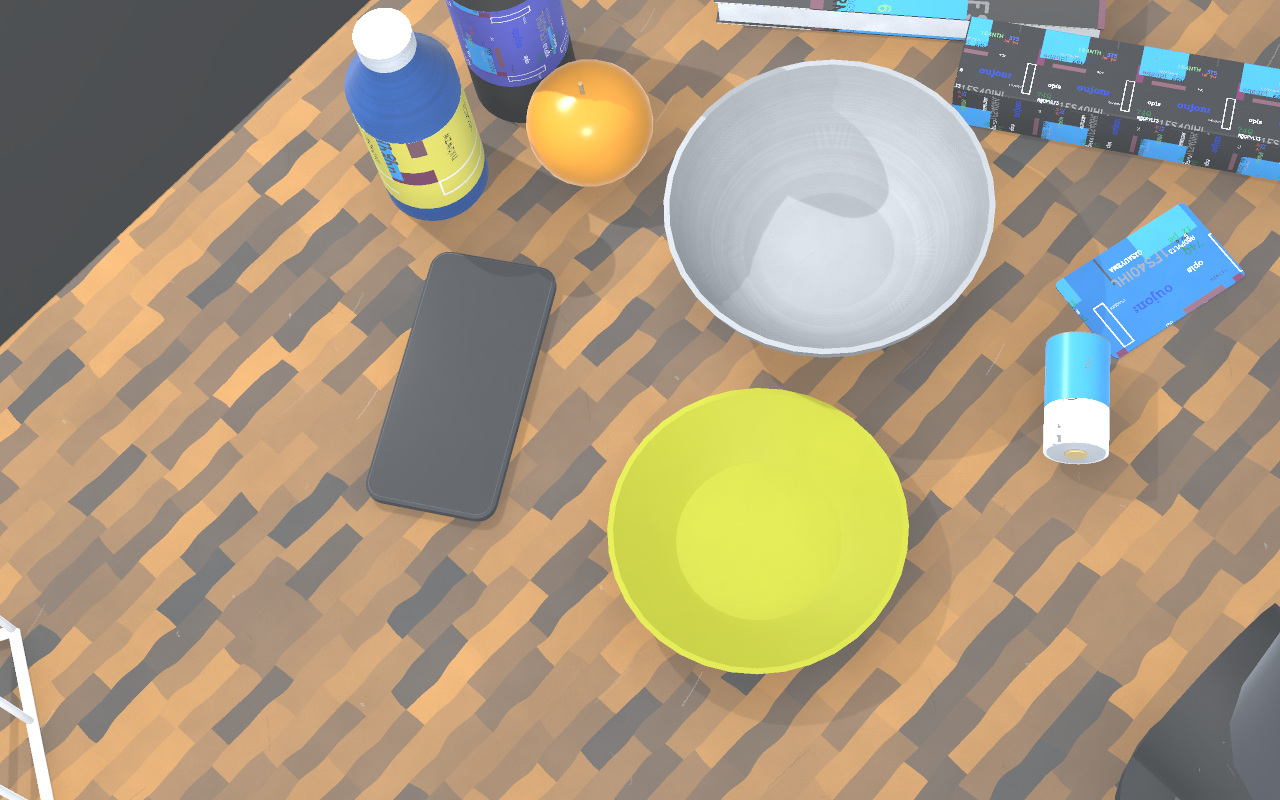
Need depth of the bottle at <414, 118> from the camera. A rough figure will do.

1072 mm

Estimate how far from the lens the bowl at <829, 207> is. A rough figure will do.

1144 mm

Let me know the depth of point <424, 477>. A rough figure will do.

1102 mm

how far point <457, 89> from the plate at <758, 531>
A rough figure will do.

278 mm

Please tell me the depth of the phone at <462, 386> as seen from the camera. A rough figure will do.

1120 mm

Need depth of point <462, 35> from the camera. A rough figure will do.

1121 mm

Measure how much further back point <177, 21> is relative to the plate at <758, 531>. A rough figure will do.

454 mm

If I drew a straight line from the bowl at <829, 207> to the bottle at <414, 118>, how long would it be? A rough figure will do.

234 mm

